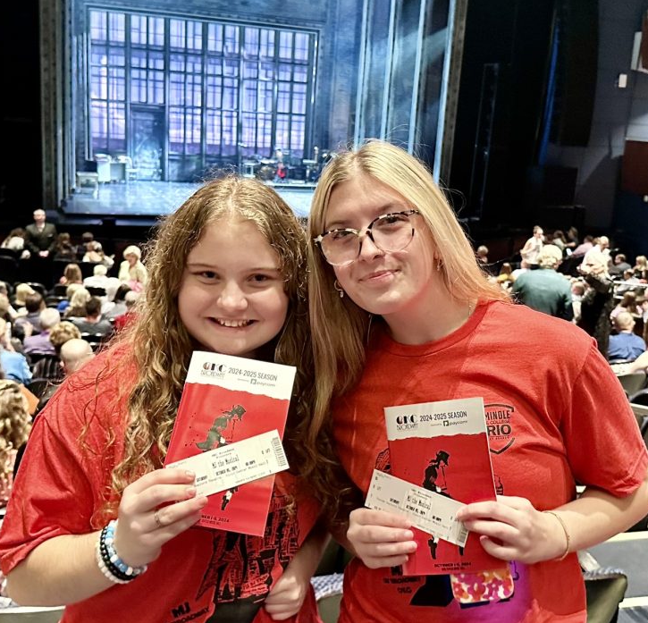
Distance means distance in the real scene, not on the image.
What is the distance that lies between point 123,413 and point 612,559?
111 inches

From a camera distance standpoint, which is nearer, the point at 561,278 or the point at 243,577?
the point at 243,577

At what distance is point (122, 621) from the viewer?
1350mm

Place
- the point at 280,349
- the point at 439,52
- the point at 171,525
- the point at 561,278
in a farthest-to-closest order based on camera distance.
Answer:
the point at 439,52, the point at 561,278, the point at 280,349, the point at 171,525

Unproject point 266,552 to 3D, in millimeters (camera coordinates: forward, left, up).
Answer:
(1420, 105, -446)

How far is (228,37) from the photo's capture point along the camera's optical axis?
60.5ft

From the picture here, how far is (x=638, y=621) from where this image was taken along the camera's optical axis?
279 centimetres

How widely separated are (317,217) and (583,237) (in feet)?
55.0

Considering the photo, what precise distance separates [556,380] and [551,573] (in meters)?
0.36

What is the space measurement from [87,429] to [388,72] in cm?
1637

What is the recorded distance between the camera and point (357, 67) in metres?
17.9

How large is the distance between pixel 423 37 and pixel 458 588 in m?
15.6

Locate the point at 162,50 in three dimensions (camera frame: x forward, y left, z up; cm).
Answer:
(1783, 380, 614)

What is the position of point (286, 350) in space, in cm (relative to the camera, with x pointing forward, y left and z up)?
(145, 7, -7)

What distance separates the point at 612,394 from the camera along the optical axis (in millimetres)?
1382

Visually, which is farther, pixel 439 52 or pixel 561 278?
pixel 439 52

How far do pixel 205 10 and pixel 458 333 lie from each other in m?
17.5

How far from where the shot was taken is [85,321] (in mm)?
7355

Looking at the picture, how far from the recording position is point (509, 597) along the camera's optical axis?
1.37 meters

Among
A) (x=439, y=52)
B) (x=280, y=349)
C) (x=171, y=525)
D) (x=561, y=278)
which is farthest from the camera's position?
(x=439, y=52)

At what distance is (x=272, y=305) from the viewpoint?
139 centimetres

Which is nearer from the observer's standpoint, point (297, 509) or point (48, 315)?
point (297, 509)

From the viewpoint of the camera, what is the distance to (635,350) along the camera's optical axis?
7.71 metres
